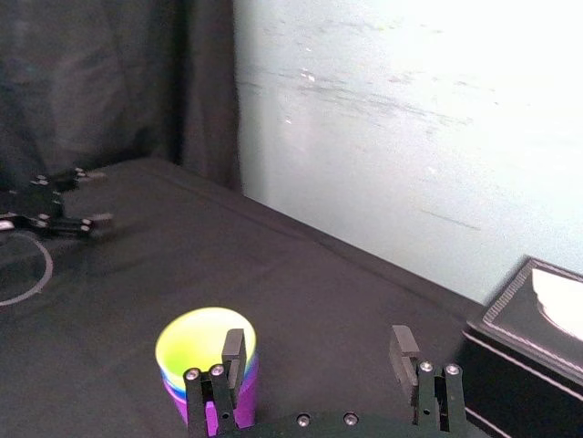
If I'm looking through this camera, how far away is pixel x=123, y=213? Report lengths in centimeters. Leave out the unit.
64.1

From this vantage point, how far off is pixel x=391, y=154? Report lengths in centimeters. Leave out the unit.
72.8

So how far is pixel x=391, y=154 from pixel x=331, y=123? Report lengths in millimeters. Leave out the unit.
169

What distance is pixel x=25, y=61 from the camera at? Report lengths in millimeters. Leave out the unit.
687

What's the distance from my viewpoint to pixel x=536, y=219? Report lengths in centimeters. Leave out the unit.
57.1

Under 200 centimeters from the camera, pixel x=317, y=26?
yes

